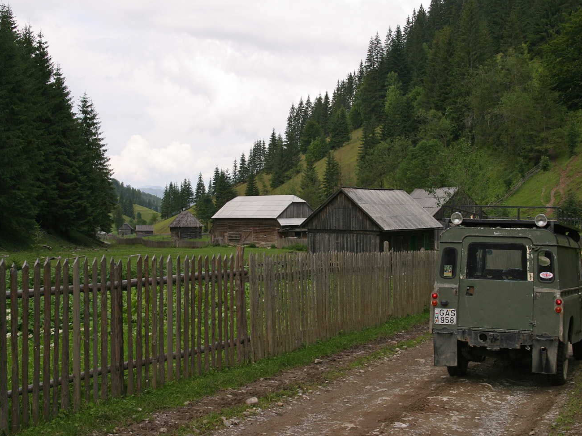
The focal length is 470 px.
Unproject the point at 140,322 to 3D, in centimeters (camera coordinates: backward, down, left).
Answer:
(-617, 138, 199)

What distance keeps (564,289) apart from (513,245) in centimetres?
91

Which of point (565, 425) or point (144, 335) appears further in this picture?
point (144, 335)

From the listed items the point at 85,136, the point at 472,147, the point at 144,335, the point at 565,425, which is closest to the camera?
the point at 565,425

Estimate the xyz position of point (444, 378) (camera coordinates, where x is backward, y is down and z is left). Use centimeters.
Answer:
(-733, 249, -237)

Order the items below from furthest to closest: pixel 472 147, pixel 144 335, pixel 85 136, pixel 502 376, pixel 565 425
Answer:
pixel 472 147, pixel 85 136, pixel 502 376, pixel 144 335, pixel 565 425

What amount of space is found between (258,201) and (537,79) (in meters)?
41.1

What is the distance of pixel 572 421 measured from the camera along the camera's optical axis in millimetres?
5419

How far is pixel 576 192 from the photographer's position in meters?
42.6

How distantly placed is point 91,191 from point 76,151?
437 cm

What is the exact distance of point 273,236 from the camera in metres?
57.3

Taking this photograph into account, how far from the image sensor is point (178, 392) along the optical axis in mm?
6194

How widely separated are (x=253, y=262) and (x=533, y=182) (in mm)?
52065

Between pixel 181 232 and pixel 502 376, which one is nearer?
pixel 502 376

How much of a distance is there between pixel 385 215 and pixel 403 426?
2323 cm

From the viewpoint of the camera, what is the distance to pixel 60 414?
5214 mm

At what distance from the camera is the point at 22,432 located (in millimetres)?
4793

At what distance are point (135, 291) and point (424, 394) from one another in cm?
1089

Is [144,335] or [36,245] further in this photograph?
[36,245]

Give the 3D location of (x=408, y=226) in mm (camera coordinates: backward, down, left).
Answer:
(-28004, 494, -6943)

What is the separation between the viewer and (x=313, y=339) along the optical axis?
9.27 meters

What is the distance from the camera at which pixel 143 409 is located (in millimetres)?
5553

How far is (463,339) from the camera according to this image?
6.94m
